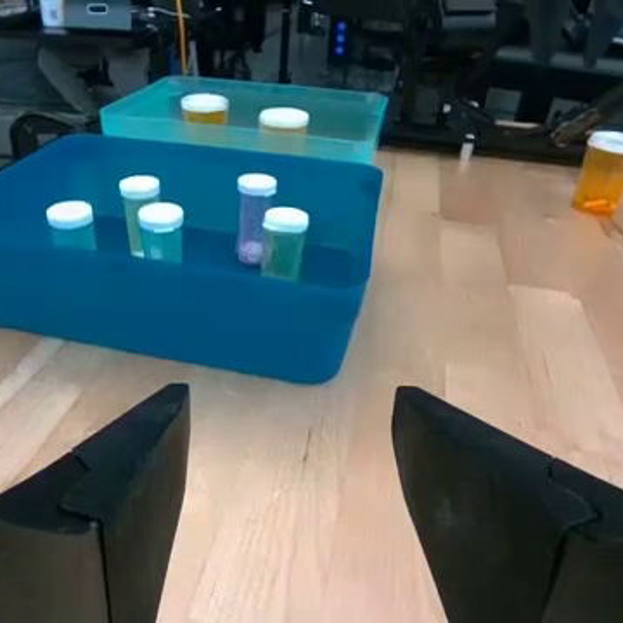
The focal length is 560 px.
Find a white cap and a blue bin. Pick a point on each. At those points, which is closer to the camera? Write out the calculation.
White cap: at (70, 215), depth ≈ 33.8 cm
Blue bin: at (199, 312), depth ≈ 30.0 cm
Comparison: 30.0 < 33.8
Answer: blue bin
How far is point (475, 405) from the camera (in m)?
0.306
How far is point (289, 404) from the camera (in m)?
0.304
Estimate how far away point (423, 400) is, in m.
0.096
